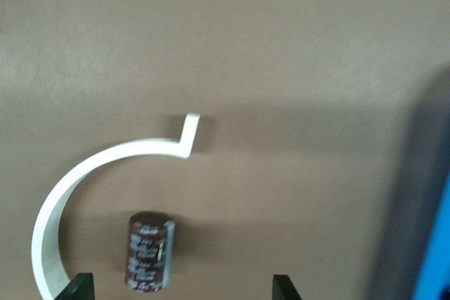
[request] If this camera image were flipped horizontally twice, which side of the white C-shaped clip would the dark brown electrolytic capacitor be on: right or left?
[reply] Right.
[request] Which direction, right or left, in the camera's frame, would you tell someone to slide the white C-shaped clip so it sits level with the gripper side to side?
[reply] Right.
[request] Turned upside down by a half turn, would the image show the dark brown electrolytic capacitor in its right half?
[reply] Yes.
